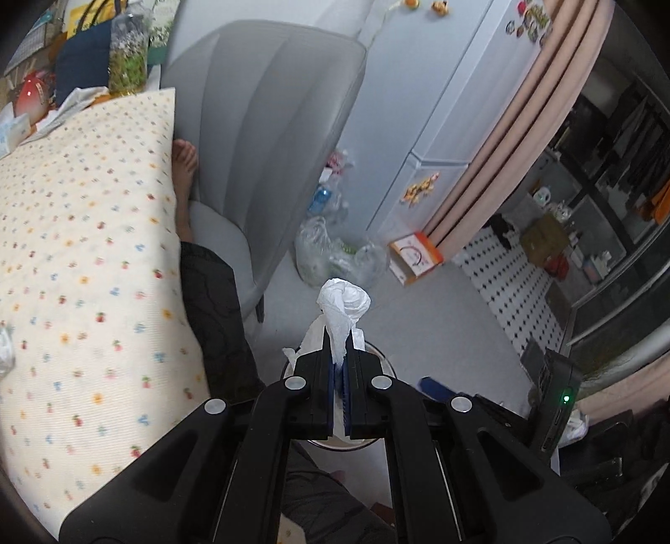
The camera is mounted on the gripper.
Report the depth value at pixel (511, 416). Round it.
5in
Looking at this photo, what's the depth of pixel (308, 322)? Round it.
38in
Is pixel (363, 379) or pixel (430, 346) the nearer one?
Pixel (363, 379)
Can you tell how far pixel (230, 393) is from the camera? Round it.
10in
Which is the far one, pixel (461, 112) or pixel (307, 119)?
Pixel (461, 112)
